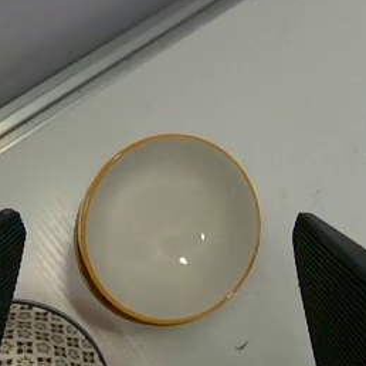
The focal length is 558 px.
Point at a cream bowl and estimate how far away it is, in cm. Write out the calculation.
Location: (202, 185)
Edges: (126, 317), (212, 143)
Apparent size = sqrt((212 - 126)^2 + (317 - 143)^2) = 194 px
Physical size: about 11.5 cm
Depth = focal length * physical size / apparent size = 558 * 11.5 / 194 = 33.1 cm
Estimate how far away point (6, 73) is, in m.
0.413
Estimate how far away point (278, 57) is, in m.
0.491
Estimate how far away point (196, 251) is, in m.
0.371
